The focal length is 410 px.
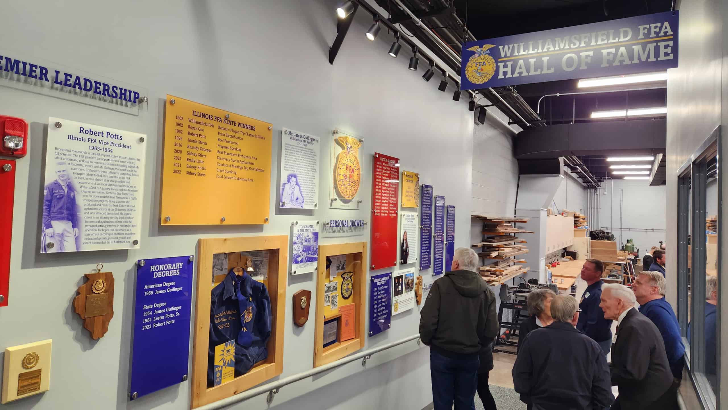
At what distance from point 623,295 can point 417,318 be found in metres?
1.90

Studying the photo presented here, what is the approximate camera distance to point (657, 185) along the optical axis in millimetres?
18688

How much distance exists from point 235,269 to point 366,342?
1565mm

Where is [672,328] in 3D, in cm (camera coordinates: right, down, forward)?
(230, 92, 305)

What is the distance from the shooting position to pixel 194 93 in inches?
82.1

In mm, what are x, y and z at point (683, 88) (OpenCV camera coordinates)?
(2474, -902, 3162)

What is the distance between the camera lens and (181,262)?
78.8 inches

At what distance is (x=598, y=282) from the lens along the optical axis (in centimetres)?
428

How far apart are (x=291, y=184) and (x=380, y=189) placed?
3.70ft

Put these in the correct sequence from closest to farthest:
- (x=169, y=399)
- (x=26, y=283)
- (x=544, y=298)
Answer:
1. (x=26, y=283)
2. (x=169, y=399)
3. (x=544, y=298)

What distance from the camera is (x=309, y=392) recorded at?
2.84m

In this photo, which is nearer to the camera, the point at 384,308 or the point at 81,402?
the point at 81,402

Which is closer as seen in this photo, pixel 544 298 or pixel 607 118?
pixel 544 298

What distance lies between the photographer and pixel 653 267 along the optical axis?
6016mm

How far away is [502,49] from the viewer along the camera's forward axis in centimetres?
314

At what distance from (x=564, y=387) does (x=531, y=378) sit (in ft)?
0.74

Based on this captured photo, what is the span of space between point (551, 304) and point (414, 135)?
2096mm

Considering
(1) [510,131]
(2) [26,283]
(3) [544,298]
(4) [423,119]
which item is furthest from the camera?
(1) [510,131]

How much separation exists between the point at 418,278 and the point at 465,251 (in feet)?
3.16

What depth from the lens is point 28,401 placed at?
1495 mm

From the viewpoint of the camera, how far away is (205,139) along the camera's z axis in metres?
2.11

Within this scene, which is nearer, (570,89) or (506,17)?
(506,17)

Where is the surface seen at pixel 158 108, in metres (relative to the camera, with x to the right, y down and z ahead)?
(-0.97, -0.46, 1.92)
